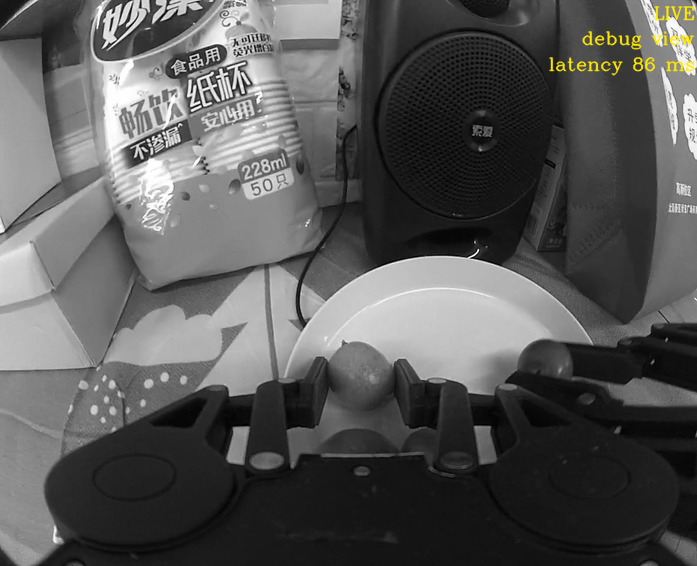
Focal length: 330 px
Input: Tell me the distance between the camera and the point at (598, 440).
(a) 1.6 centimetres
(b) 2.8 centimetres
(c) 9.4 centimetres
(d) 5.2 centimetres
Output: d
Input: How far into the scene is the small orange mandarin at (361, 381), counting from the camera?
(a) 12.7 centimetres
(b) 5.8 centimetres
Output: a
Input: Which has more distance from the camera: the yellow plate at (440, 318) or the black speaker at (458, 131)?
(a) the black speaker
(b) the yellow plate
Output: b
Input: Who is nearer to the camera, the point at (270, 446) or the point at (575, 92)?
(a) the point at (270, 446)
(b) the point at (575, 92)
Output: a
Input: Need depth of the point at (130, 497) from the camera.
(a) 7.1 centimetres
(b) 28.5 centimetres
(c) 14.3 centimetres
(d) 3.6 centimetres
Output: d
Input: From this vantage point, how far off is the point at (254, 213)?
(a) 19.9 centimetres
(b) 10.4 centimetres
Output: a
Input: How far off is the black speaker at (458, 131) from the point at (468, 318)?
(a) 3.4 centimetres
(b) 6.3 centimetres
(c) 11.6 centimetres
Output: c
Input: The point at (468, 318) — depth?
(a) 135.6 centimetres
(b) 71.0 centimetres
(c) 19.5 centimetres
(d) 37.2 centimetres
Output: c
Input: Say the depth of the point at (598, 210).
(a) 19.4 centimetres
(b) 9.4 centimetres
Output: a
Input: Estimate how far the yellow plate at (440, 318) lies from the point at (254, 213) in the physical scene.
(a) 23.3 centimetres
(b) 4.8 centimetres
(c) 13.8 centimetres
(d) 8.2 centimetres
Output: c
